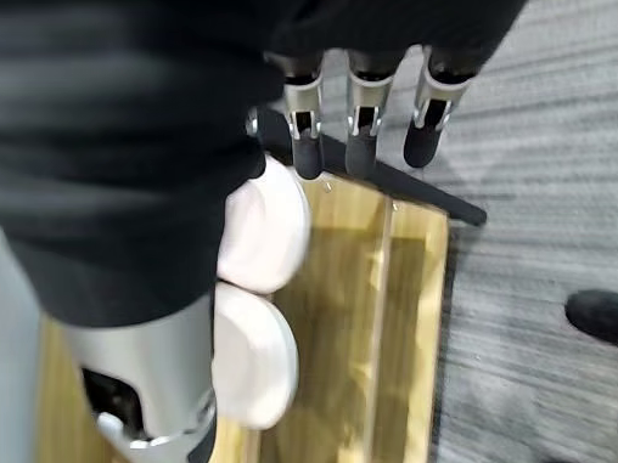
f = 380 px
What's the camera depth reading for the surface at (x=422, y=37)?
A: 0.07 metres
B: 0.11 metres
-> A
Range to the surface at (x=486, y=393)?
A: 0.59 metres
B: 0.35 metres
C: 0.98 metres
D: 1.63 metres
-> A
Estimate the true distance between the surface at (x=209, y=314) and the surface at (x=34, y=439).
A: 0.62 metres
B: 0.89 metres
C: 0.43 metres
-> C
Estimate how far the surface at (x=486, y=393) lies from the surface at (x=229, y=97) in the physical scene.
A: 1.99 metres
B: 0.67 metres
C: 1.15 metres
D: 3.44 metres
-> B
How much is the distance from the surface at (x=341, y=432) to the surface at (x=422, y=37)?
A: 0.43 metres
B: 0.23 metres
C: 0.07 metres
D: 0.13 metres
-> A
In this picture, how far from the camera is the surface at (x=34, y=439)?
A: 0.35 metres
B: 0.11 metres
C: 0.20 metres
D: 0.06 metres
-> A
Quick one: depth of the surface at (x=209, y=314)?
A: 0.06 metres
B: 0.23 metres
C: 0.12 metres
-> A
